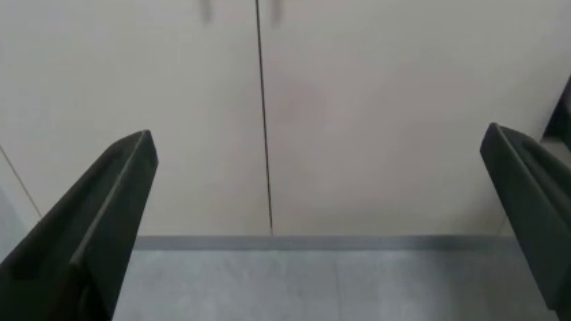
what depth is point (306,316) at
The depth is 77.1 cm.

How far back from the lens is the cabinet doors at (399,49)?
Approximately 53.8 cm.

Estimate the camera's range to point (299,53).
Around 54.4 cm.

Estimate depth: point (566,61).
I'd say 54.4 cm.

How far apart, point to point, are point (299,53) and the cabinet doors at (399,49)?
Somewhere around 12.3 cm.

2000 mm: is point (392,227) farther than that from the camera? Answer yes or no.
no

